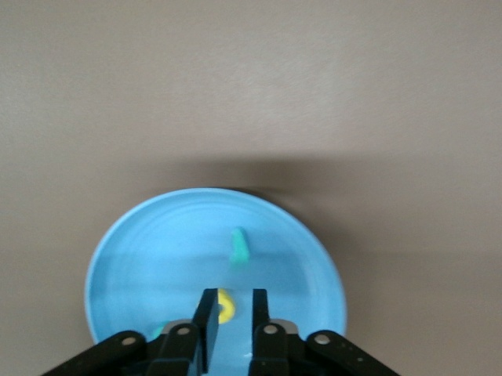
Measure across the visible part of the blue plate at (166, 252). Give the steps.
Real size ≈ 19.4 cm
Edge pixels: (98, 246), (345, 318)
Apparent size = √((345 − 98)² + (318 − 246)²) = 257 px
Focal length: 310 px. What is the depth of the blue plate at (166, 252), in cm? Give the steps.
Distance = focal length × real size ÷ apparent size = 310 × 19.4 ÷ 257 = 23.4 cm
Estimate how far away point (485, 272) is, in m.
0.23
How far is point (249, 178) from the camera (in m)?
0.23
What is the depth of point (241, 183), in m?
0.23
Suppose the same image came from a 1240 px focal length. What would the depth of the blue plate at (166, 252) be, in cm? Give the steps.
Distance = focal length × real size ÷ apparent size = 1240 × 19.4 ÷ 257 = 93.6 cm
